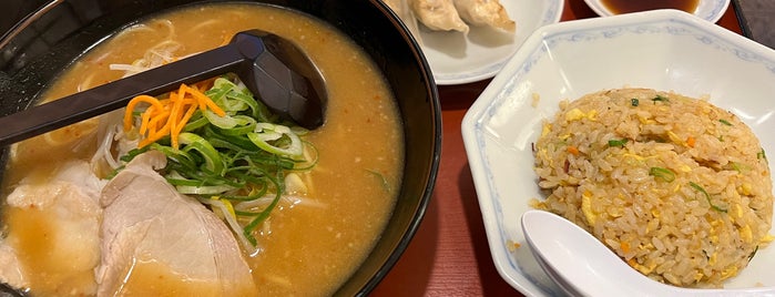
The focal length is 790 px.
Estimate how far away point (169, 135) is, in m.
0.372
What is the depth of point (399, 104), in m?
0.425
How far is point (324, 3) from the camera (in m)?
0.451
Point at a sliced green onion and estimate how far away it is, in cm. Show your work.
Pixel: (234, 159)
Edges: (134, 150), (307, 170)
Size in the image = √((307 - 134)² + (170 - 150)²) = 174 px
Actual size ≈ 8.4 cm
Depth = focal length × actual size / size in the image = 790 × 8.4 / 174 = 38.1 cm
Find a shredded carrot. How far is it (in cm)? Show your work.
Pixel: (170, 112)
Edges: (124, 130), (208, 98)
Size in the image = √((208 - 124)² + (130 - 98)²) = 90 px
Actual size ≈ 4.2 cm
Depth = focal length × actual size / size in the image = 790 × 4.2 / 90 = 36.9 cm
